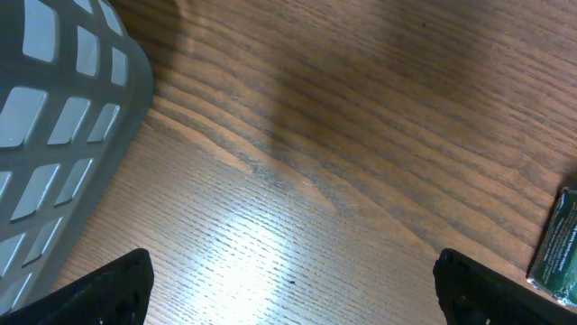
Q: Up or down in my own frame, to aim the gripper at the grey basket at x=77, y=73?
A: In the tool frame, pointing straight at the grey basket at x=77, y=73 requires the gripper to move up.
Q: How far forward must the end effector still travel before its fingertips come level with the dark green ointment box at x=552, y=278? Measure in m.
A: Still 0.054 meters.
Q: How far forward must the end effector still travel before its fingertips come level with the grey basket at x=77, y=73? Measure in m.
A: Still 0.052 meters.
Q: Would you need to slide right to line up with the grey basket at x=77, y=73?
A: no
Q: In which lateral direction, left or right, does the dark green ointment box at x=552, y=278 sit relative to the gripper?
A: I'm going with right.
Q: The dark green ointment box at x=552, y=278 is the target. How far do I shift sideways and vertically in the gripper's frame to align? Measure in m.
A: It's 0.155 meters to the right and 0.065 meters down.
